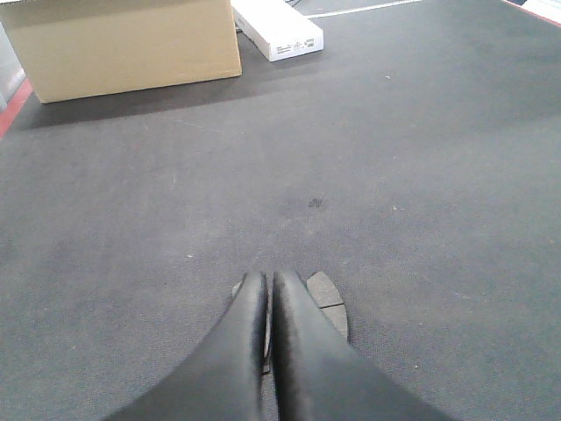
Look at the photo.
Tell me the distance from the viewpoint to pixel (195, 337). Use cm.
45.1cm.
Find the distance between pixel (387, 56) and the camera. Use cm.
Roughly 97.3cm from the viewpoint.
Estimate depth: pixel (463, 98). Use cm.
About 78.4cm from the camera.
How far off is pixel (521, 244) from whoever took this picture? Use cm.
Estimated at 49.8cm.
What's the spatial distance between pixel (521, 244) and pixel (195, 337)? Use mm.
approx 380mm
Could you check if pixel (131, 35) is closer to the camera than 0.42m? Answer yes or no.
no
